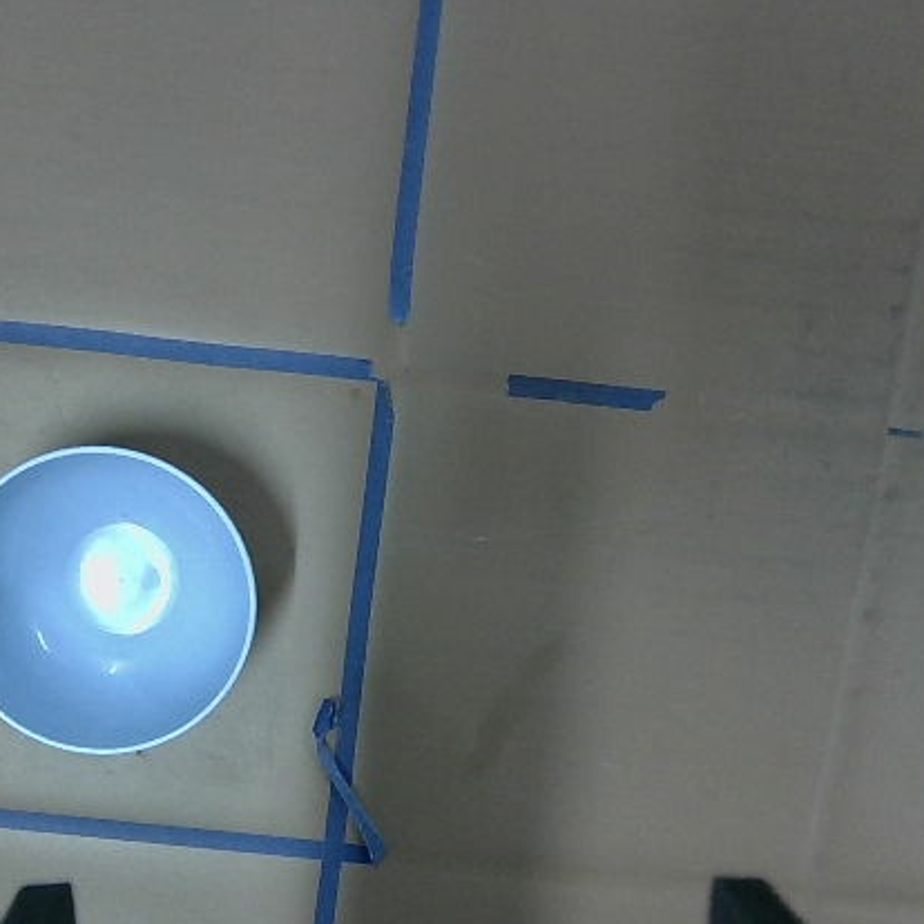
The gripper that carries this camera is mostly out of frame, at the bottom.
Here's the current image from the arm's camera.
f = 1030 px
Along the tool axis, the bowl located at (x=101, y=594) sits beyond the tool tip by 33.4 centimetres.
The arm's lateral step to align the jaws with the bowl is 11.6 centimetres left.
